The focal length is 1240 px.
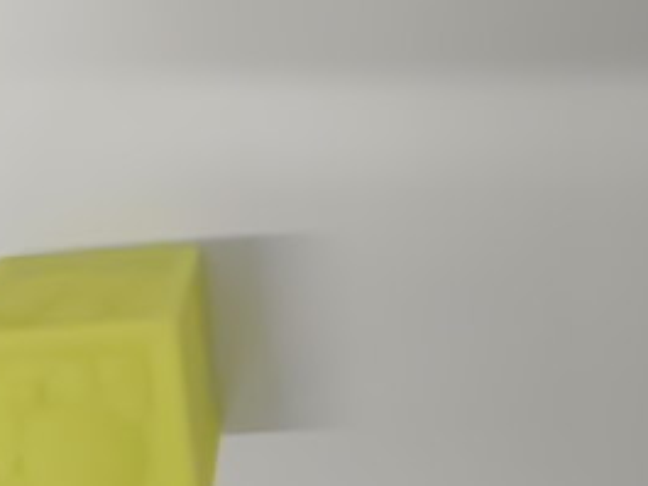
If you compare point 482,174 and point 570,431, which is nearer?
point 482,174

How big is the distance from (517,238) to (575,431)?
57 millimetres

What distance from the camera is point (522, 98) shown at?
1.001 ft

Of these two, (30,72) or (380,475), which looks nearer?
(30,72)

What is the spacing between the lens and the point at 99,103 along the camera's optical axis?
30.6 centimetres

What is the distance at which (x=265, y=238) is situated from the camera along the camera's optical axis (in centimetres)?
31.6

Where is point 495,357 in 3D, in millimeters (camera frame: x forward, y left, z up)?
(325, -45, -30)

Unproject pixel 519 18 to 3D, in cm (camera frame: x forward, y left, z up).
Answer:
(29.9, -4.8, 5.5)

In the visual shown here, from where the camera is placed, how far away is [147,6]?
299mm

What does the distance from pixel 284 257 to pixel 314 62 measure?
5.1 cm

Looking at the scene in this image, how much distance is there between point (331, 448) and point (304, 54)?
0.11 metres

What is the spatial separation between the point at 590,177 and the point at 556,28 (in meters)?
0.04

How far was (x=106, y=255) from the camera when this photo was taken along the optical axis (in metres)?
0.32

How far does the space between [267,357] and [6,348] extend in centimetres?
7.6

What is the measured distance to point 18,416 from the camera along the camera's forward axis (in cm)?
28.0

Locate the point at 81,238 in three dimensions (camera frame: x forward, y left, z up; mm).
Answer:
(317, 62, 1)

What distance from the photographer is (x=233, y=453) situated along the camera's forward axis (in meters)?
0.33

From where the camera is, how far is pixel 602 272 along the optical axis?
1.043 feet

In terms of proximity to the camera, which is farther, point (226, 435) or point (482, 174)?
point (226, 435)

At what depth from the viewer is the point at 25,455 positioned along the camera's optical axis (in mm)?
282

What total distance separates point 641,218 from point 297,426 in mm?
105
